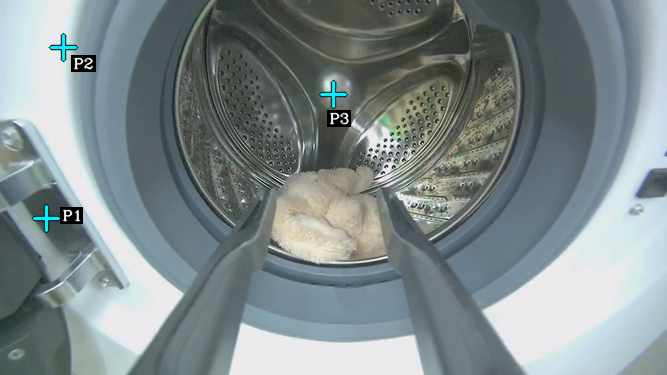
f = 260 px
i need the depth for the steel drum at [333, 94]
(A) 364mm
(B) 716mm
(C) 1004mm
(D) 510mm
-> (D)
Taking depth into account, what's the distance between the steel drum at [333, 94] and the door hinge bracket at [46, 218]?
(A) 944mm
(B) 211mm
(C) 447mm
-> (C)
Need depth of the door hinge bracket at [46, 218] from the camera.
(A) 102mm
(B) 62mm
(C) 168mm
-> (C)
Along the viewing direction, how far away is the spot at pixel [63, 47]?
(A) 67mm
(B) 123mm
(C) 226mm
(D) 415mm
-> (B)
